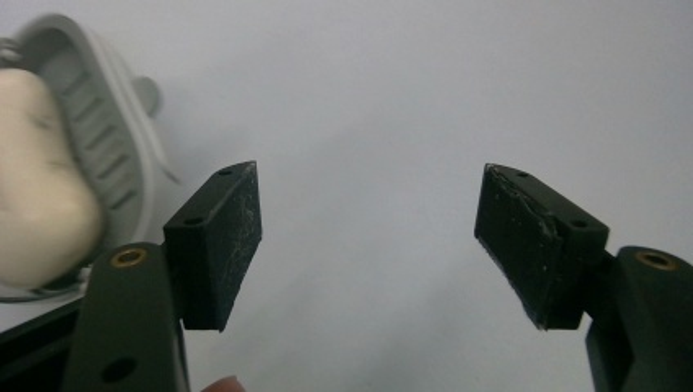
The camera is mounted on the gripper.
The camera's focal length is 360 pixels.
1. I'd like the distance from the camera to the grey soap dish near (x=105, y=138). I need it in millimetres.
Depth: 162 millimetres.
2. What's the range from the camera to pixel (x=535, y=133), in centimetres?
Pixel (x=535, y=133) sits about 22.6 centimetres away.
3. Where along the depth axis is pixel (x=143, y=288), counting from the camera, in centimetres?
Pixel (x=143, y=288) sits about 6.4 centimetres away.
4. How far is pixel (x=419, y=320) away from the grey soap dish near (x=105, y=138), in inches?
About 6.9 inches apart.
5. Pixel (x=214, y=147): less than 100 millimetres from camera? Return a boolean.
false
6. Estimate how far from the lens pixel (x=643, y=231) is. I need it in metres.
Roughly 0.212 metres.
